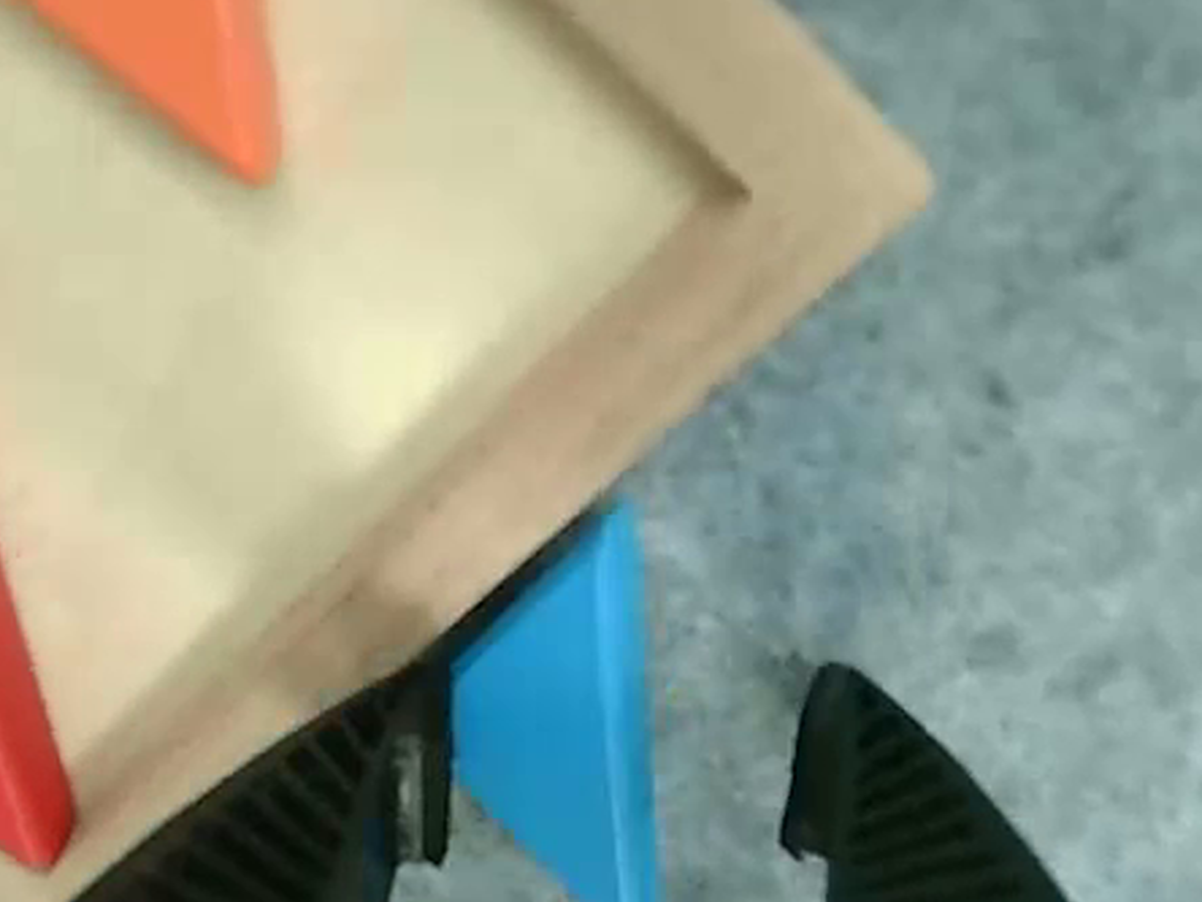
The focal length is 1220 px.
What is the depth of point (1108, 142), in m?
0.098
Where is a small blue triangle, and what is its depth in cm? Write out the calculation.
Location: (550, 694)
Opposite edges: (456, 735), (648, 724)
Apparent span = √((648 − 456)² + (735 − 724)²) = 192 px
True span ≈ 1.9 cm
Distance = focal length × true span / apparent span = 1220 × 1.9 / 192 = 12.1 cm
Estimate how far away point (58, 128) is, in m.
0.099
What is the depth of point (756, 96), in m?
0.090
